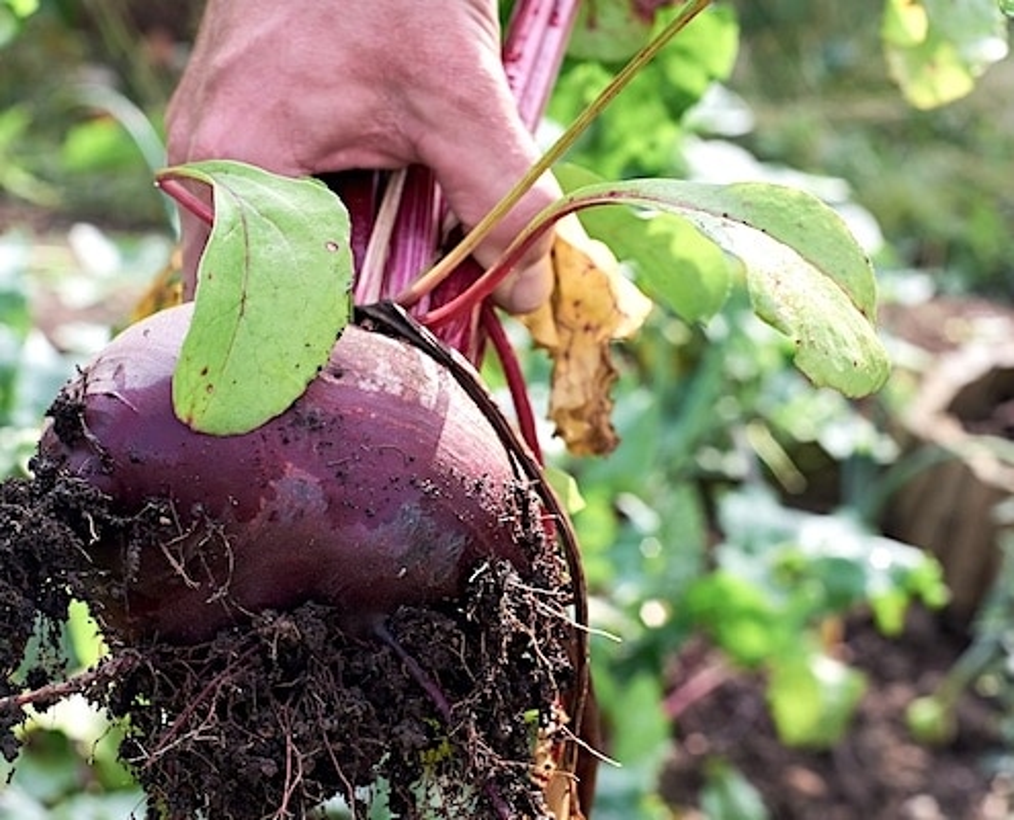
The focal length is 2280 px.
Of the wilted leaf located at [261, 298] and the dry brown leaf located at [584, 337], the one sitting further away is the dry brown leaf.
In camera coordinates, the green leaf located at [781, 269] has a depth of 22.2 inches.
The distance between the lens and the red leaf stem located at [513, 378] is 26.8 inches.
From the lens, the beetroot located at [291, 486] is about 22.5 inches away.
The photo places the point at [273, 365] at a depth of 21.5 inches.
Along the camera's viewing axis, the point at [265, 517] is 22.5 inches out.
